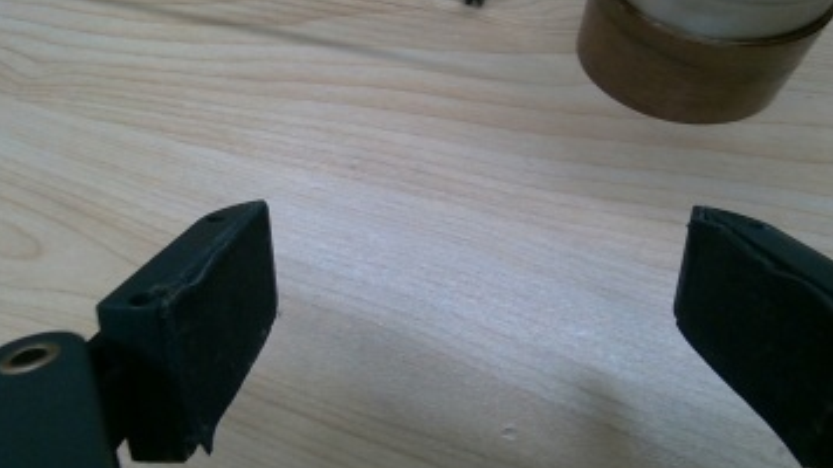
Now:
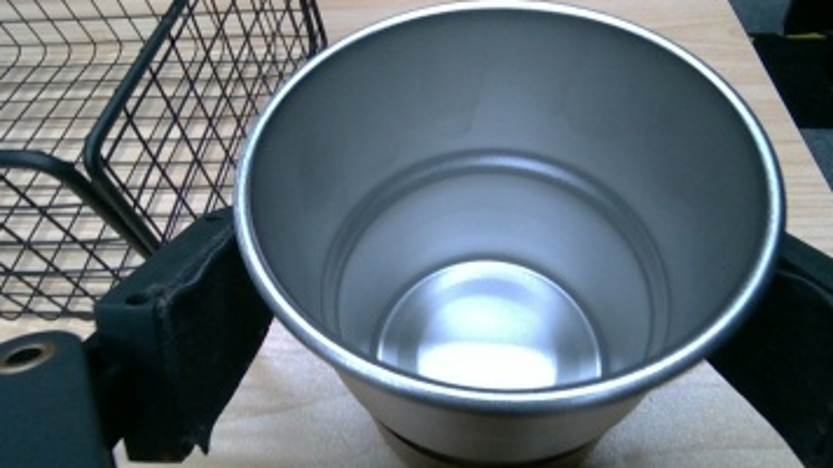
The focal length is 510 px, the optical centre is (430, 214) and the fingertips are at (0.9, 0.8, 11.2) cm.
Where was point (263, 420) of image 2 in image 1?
[495, 55]
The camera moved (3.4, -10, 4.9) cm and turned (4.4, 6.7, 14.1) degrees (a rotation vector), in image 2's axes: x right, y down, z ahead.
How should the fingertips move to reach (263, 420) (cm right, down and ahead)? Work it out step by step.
Match in image 1: (495, 55)
Lens distortion: small
With the camera's turn undone = (495, 55) rotated by (-4.4, -6.7, -14.1) degrees = (400, 94)
Parallax in y = 94 - 420 = -326 px
Pixels from centre = 94 - 214 = -120 px
Depth = (focal length * move down - pixels from centre * move ahead) / parallax = (510 * (-10) - (-120) * 4.9) / (-326) = (-5100 - (-588)) / (-326) = -4512 / (-326) = 13.8 cm
Right of the camera = (x - centre x) * depth / focal length = (263 - 430) * 13.8 / 510 = -4.5 cm
Down from the camera = (y - centre y) * depth / focal length = (420 - 214) * 13.8 / 510 = 5.6 cm
From the fingertips = (right, down, depth) - fingertips = (-4.5, 5.6, 13.8) - (0.9, 0.8, 11.2) = (-5.4, 4.8, 2.6) cm
Between the fingers? no
